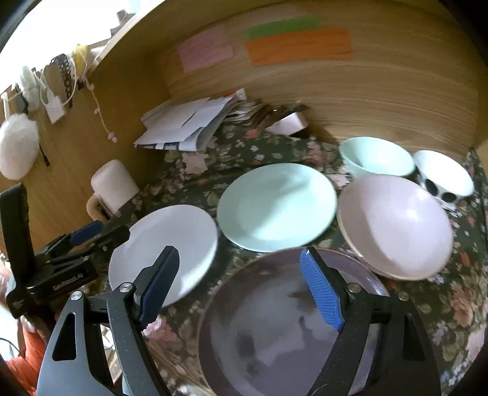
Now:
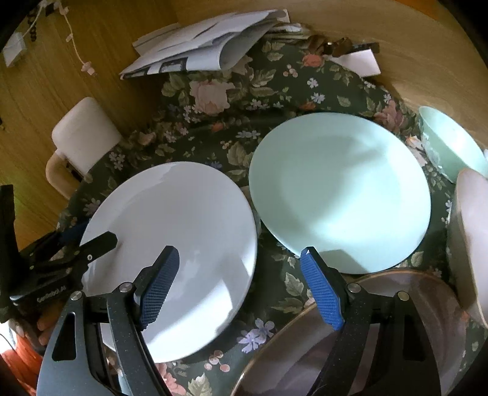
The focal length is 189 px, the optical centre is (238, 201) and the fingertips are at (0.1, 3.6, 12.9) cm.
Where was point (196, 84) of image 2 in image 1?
[186, 155]
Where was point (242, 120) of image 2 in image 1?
[217, 176]
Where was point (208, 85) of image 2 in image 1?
[193, 156]
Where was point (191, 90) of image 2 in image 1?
[183, 158]
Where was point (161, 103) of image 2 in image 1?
[164, 166]
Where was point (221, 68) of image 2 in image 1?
[198, 149]
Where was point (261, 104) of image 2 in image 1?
[226, 165]
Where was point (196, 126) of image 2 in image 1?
[188, 182]
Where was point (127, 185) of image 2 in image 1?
[143, 219]
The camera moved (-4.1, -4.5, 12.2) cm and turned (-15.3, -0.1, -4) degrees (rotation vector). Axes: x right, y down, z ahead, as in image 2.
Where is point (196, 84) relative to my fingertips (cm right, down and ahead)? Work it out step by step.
Same point in image 1: (186, 155)
Lens distortion: too large to triangulate
Estimated depth ≈ 19.3 cm
Right of the camera ≈ -5.1 cm
Down from the camera ≈ -14.3 cm
Offset = (right, down, depth) − fingertips = (-5.1, -14.3, 19.3) − (0.1, 3.6, 12.9) = (-5.2, -17.9, 6.4) cm
Between the fingers? no
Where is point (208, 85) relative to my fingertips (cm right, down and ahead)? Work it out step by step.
Same point in image 1: (193, 156)
Lens distortion: too large to triangulate
Estimated depth ≈ 19.1 cm
Right of the camera ≈ -3.5 cm
Down from the camera ≈ -13.8 cm
Offset = (right, down, depth) − fingertips = (-3.5, -13.8, 19.1) − (0.1, 3.6, 12.9) = (-3.6, -17.4, 6.2) cm
Between the fingers? no
